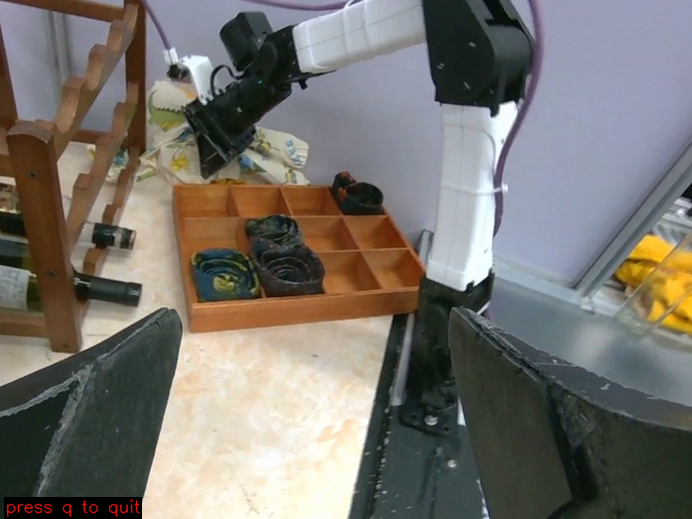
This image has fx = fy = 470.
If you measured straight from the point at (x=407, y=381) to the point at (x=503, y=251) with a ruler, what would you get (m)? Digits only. 0.379
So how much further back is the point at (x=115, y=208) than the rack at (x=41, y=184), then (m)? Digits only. 0.278
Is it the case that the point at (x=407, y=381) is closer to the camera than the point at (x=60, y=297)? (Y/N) N
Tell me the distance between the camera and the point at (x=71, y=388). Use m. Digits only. 0.081
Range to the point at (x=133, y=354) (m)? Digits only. 0.108
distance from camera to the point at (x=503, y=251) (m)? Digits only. 0.863
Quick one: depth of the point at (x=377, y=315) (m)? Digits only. 0.674
